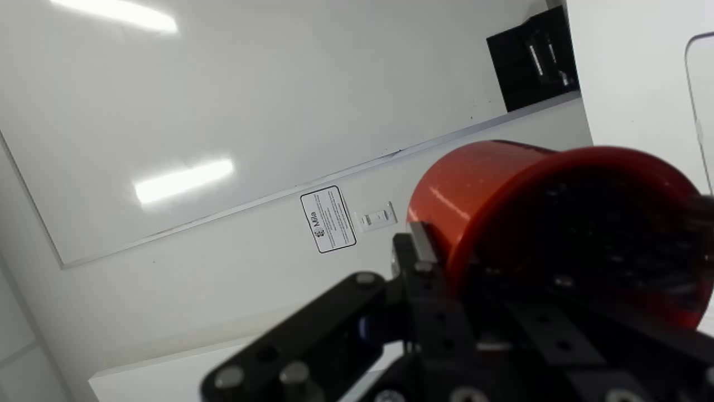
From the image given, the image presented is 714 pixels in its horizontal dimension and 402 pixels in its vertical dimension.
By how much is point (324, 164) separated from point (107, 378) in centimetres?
190.9

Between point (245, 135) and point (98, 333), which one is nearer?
point (245, 135)

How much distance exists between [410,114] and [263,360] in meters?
1.571

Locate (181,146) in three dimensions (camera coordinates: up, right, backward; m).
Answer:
(0.247, -0.793, -1.854)

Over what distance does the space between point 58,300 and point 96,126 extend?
1120mm

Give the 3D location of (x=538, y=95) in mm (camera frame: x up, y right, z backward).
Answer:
(372, 635, -1436)

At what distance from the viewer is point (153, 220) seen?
2.023m

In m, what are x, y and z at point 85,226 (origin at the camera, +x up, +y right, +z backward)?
(-0.135, -1.421, -2.146)

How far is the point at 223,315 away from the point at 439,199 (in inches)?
86.40

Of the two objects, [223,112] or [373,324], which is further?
[223,112]

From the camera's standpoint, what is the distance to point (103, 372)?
95.43 inches

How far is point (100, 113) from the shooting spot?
1.903 metres

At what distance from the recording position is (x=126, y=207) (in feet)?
6.691

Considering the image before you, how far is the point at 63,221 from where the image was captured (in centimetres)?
216.9

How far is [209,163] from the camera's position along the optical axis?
1.849 m

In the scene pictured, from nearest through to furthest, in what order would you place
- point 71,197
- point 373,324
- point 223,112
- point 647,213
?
point 373,324, point 647,213, point 223,112, point 71,197

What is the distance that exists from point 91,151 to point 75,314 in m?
1.026

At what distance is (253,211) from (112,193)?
29.56 inches

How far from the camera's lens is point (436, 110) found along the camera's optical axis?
1.573 m

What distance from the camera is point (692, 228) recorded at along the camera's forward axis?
0.443 feet

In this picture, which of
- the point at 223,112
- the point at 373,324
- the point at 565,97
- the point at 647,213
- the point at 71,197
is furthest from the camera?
the point at 71,197

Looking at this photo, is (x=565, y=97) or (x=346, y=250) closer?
(x=565, y=97)

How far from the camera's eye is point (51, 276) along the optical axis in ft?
7.564
